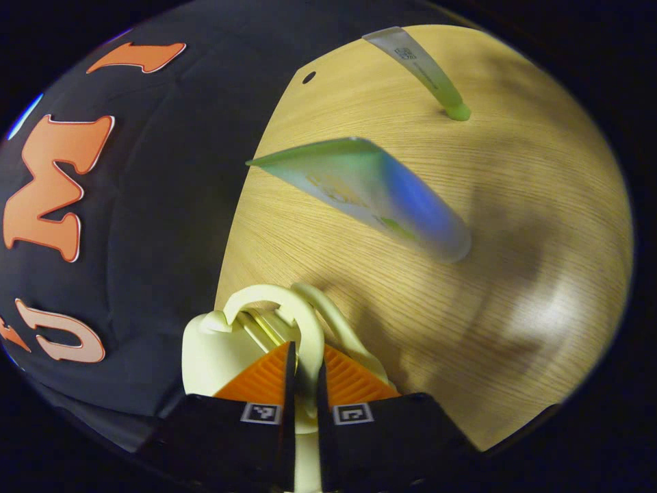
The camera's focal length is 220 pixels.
Question: What is the distance between the camera and the spot at pixel (197, 220), in cm? A rough figure will do.
Answer: 50 centimetres

Question: Find the distance between the spot at pixel (374, 309) and the camera. (in cm) A rough figure will do.
Answer: 21 centimetres

Question: need distance the spot at pixel (298, 273) to the spot at pixel (261, 105)
(in cm) A rough figure will do.
Answer: 55 centimetres

Question: Estimate the distance between the camera and the spot at pixel (261, 105). (in cm) A rough figure will do.
Answer: 48 centimetres

Question: Need depth of the spot at pixel (401, 333) from the camera. (in cm) A rough figure will do.
Answer: 18 centimetres

Question: Need depth of the spot at pixel (298, 273) from the camera. (in cm) A rough figure will do.
Answer: 30 centimetres

